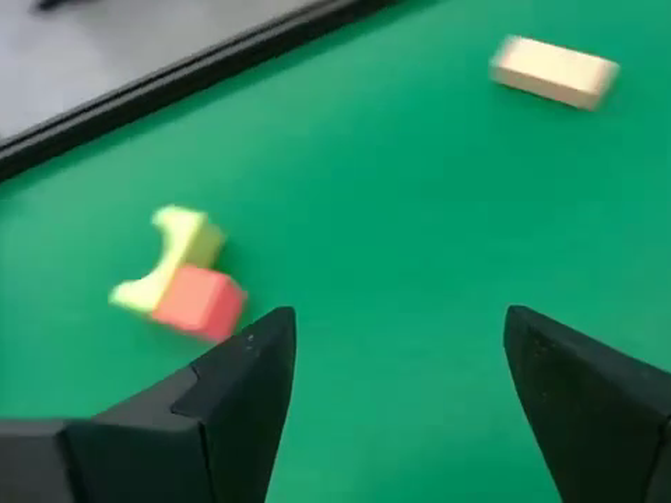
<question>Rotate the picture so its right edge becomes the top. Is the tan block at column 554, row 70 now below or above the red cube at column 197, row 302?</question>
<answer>above</answer>
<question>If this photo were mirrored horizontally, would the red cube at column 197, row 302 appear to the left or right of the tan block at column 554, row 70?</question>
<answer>right</answer>
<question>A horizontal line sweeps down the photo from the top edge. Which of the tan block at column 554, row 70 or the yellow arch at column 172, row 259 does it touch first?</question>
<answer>the tan block</answer>
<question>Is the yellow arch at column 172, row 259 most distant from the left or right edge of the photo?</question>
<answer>right</answer>
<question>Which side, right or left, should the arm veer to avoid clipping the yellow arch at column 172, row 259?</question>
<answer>right</answer>
